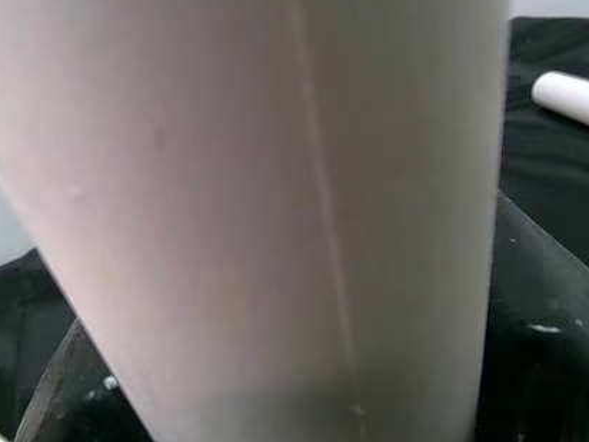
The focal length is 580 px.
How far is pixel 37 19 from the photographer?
0.139 feet

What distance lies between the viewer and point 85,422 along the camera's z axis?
0.061m

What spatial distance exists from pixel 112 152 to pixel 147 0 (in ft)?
0.044

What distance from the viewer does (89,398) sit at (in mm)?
61

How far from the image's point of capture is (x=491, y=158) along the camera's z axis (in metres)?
0.062

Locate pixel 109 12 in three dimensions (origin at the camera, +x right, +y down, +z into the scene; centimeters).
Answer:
(-1.4, -1.6, 4.1)

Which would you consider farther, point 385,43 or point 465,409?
point 465,409

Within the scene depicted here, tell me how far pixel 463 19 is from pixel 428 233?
20mm

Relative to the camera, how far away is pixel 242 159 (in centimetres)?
4.9

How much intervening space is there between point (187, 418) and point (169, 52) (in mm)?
38

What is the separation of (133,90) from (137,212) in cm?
1.2

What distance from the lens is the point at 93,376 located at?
62 millimetres

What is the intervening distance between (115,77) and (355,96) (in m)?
0.020

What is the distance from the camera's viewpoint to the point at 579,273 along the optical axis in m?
0.069

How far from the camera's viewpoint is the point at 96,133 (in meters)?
0.047

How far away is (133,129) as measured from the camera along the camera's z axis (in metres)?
0.047

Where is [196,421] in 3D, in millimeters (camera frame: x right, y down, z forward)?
(-10, 21, 61)

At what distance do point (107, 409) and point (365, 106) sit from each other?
0.041 meters

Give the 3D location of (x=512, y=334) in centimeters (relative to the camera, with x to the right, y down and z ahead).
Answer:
(2.4, 1.2, 6.6)
